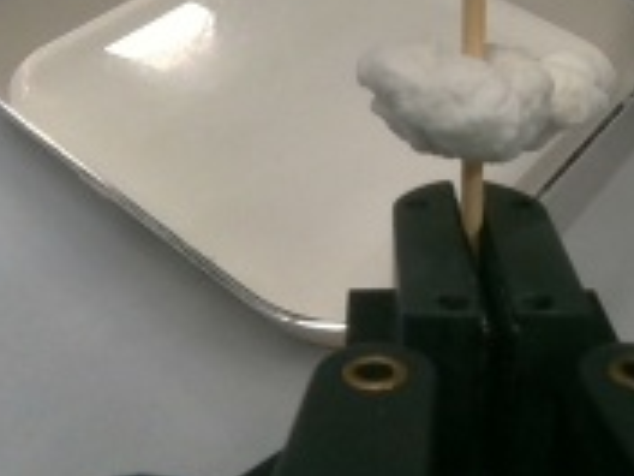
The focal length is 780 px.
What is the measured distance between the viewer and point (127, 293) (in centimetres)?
17.7

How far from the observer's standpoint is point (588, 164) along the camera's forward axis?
203 mm

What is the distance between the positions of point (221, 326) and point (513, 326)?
104mm

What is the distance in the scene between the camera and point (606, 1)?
8.82 inches

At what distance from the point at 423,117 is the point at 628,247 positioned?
0.113m

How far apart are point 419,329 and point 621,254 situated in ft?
0.404

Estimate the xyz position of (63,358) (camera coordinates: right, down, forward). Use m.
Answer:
(-0.052, 0.025, 0.167)

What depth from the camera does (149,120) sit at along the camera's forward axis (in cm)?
20.8

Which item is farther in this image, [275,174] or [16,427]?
[275,174]

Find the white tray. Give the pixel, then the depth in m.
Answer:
(160, 23), 0.235 m

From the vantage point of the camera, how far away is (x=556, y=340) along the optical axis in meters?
0.075

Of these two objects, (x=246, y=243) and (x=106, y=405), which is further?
(x=246, y=243)

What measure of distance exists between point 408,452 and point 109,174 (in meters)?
0.151

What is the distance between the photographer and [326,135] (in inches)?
8.09

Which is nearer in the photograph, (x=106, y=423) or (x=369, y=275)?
(x=106, y=423)

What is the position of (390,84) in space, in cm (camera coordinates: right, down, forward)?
(0.9, -1.9, 9.6)

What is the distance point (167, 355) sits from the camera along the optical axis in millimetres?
167

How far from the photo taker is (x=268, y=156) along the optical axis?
0.657 feet
